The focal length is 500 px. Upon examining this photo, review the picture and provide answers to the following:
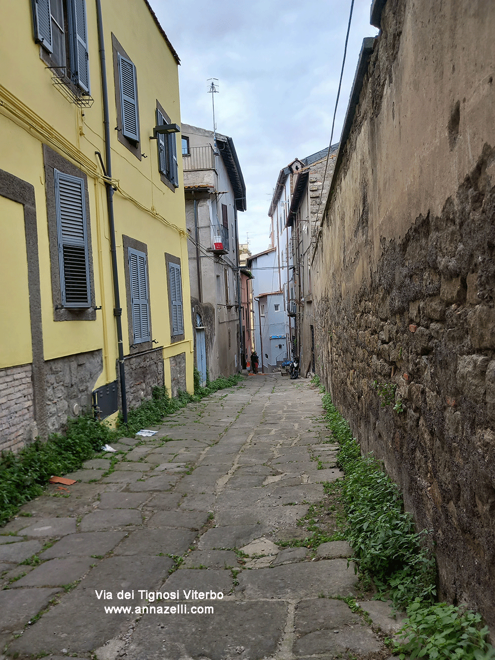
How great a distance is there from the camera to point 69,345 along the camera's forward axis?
18.2 feet

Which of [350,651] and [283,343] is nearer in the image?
[350,651]

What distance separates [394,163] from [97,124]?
5.02 m

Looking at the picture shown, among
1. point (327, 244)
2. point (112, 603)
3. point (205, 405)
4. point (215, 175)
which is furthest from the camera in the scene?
point (215, 175)

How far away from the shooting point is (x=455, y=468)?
204 cm

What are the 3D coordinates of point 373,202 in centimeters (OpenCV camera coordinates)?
(96, -97, 378)

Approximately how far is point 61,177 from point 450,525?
16.9ft

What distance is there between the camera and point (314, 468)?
15.9 feet

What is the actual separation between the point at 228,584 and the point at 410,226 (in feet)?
7.18

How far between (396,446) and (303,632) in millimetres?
1328

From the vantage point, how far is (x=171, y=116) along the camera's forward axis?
10727mm

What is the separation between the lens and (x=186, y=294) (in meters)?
11.5

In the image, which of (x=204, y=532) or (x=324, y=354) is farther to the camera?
(x=324, y=354)

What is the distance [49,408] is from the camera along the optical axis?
510 cm

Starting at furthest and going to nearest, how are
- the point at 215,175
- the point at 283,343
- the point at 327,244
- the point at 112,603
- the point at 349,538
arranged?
the point at 283,343 > the point at 215,175 > the point at 327,244 > the point at 349,538 > the point at 112,603

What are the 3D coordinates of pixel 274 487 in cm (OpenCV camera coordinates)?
(24, 140, 443)

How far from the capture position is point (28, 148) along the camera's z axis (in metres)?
4.86

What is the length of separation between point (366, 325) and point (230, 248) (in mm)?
18079

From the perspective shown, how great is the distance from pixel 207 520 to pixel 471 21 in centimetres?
341

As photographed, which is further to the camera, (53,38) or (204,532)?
(53,38)

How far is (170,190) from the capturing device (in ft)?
34.2

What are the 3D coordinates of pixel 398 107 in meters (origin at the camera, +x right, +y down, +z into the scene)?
(0.86, -1.26, 2.83)

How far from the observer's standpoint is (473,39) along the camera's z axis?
5.44ft
